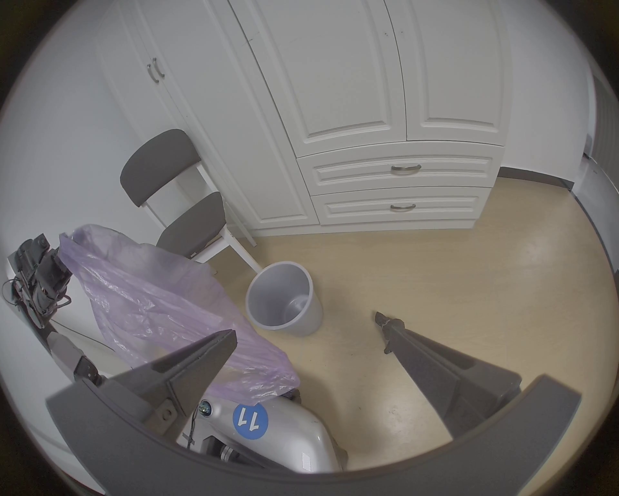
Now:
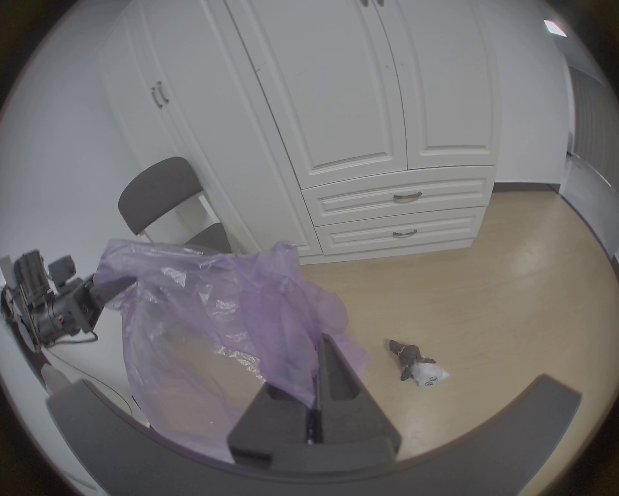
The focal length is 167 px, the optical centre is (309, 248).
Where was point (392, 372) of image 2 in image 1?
[376, 343]
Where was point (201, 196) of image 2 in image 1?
[199, 166]
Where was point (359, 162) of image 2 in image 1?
[356, 131]
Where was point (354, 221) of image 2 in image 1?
[350, 192]
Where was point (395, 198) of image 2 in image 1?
[392, 169]
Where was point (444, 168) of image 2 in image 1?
[446, 142]
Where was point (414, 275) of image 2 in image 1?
[409, 251]
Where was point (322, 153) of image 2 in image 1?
[317, 121]
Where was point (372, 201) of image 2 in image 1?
[368, 171]
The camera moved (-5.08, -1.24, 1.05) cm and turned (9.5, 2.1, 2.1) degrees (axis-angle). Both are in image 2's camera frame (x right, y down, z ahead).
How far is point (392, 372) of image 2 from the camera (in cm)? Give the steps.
Same point in image 1: (376, 343)
Lens distortion: too large to triangulate
Depth by eye ≈ 45.7 cm
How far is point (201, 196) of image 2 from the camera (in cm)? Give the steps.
Same point in image 1: (199, 166)
Lens distortion: too large to triangulate
Depth by eye ≈ 64.9 cm
